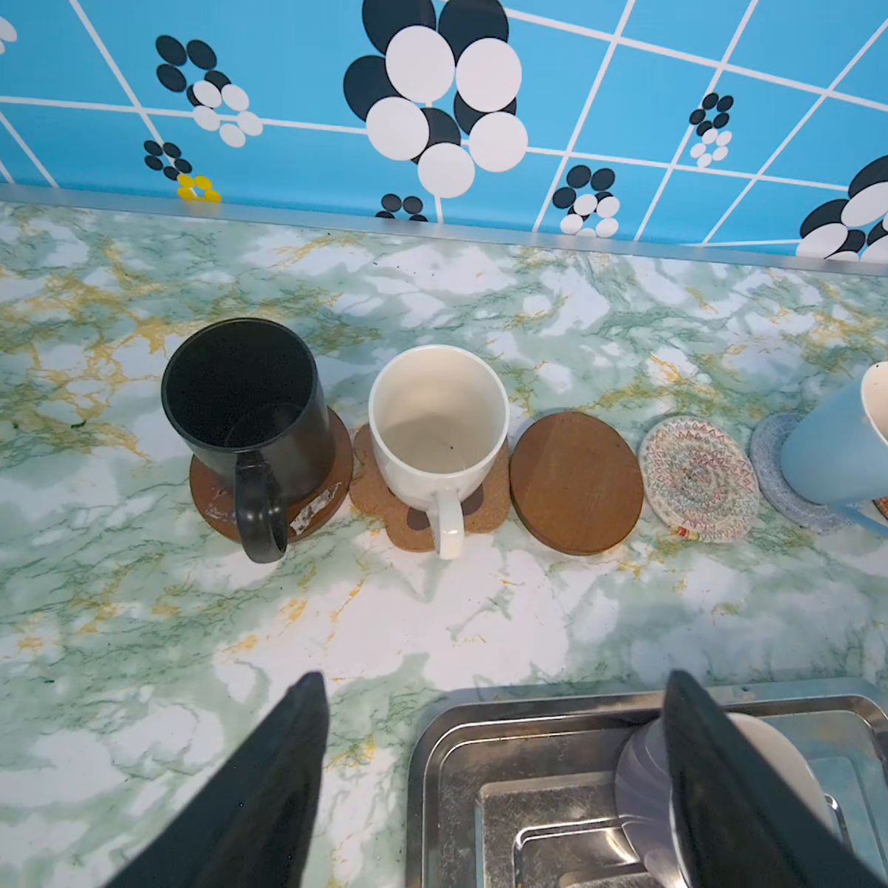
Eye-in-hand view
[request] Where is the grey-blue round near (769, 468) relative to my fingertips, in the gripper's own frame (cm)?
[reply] The fingertips will meet the grey-blue round near (769, 468) after a gripper-frame move of 24.7 cm right, 14.7 cm down and 30.6 cm forward.
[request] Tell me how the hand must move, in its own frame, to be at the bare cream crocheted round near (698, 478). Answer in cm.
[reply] You'd move 17.9 cm right, 14.5 cm down and 28.9 cm forward.
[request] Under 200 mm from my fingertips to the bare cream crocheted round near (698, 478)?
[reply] nope
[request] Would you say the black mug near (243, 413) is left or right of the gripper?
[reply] Left, judging by the image.
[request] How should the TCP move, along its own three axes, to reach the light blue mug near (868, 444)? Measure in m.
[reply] In the tool frame, the offset from the fingertips to the light blue mug near (868, 444) is 0.262 m right, 0.083 m down and 0.234 m forward.
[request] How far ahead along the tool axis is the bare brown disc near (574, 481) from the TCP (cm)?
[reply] 26.9 cm ahead.
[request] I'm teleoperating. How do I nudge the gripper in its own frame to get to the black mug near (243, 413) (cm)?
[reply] The fingertips will meet the black mug near (243, 413) after a gripper-frame move of 17.3 cm left, 7.1 cm down and 25.6 cm forward.
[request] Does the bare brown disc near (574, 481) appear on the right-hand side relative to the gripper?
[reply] yep
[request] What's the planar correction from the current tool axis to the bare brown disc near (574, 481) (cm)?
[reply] To center the bare brown disc near (574, 481) on the tool axis, the gripper moves 7.1 cm right and 13.4 cm down.
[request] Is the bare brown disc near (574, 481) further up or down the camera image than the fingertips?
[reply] In the camera image, the bare brown disc near (574, 481) appears further up.
